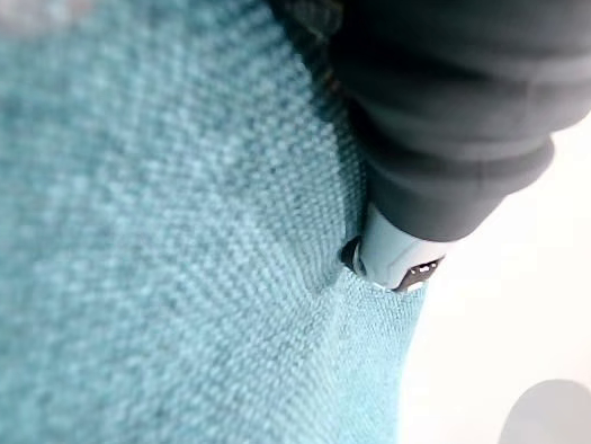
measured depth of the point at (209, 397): 9 cm
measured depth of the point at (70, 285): 7 cm
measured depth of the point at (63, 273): 7 cm
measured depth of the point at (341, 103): 8 cm
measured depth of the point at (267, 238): 9 cm
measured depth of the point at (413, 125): 6 cm
